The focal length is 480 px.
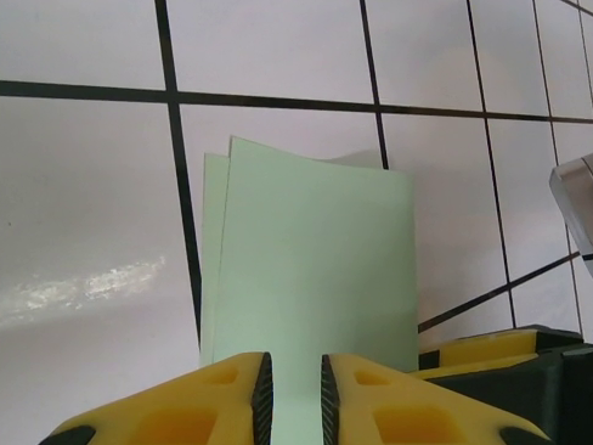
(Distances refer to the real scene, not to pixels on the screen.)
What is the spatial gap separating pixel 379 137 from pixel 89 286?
0.445 feet

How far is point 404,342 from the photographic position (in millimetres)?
211

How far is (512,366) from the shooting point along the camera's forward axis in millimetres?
139

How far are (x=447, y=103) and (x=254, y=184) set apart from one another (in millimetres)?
138

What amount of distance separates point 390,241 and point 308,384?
72 millimetres

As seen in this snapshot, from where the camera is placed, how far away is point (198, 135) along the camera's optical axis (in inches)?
5.91

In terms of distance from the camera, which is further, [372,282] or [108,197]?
[372,282]

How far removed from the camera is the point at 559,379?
0.441ft

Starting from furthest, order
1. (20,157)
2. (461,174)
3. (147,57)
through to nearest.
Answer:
(461,174), (147,57), (20,157)

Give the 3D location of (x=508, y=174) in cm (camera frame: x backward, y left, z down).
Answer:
(-29.2, -12.9, -2.9)

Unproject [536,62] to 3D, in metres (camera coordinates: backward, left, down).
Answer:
(-0.336, -0.170, -0.114)

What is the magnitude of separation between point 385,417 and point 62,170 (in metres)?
0.10

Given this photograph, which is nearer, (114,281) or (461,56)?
(114,281)

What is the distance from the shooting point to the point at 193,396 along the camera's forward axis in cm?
7.4

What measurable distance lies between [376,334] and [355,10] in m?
0.14

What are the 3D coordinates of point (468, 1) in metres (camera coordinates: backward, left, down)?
(-0.276, -0.101, -0.129)

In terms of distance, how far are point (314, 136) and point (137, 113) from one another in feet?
0.23

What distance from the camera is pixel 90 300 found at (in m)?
0.13

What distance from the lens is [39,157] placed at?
0.391ft

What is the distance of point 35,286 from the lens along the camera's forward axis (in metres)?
0.12

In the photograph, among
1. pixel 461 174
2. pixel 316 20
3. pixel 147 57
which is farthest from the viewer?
pixel 461 174

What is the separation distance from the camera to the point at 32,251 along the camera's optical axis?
0.384 feet

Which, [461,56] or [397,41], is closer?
[397,41]
